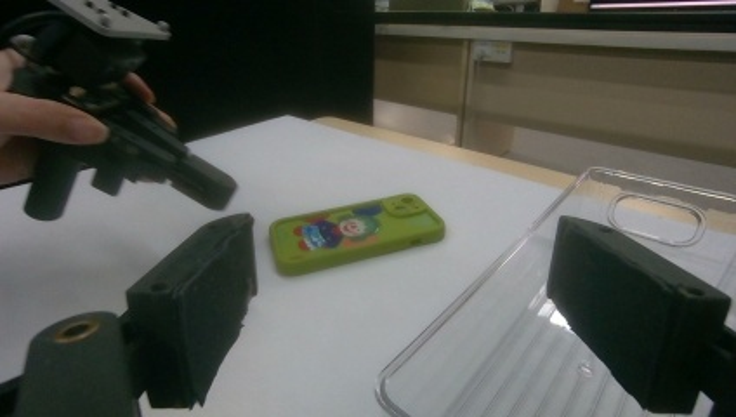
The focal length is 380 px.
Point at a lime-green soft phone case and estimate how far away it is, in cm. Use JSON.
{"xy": [323, 238], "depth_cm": 32.7}
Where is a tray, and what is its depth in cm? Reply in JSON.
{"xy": [497, 360], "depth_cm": 22.5}
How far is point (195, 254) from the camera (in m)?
0.075
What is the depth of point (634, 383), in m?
0.076
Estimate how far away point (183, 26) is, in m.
1.032
